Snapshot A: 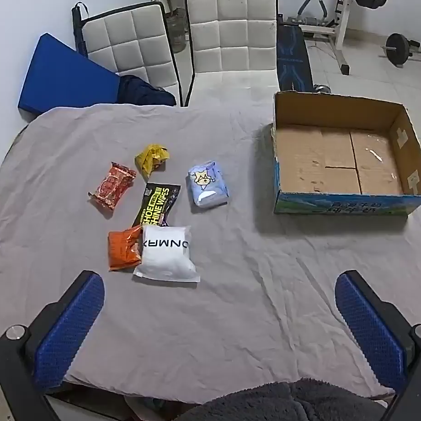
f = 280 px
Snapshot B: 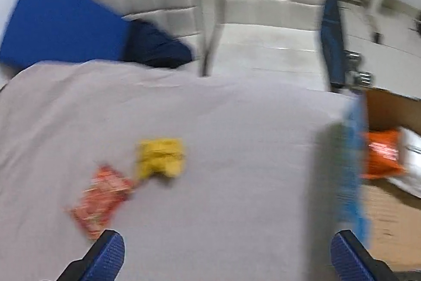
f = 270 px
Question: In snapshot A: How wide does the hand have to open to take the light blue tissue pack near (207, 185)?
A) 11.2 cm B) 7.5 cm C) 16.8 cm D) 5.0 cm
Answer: B

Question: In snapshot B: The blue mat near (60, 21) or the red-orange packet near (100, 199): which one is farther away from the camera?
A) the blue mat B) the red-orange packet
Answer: A

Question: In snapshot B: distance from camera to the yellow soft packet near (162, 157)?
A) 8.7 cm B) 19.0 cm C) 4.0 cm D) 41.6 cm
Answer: D

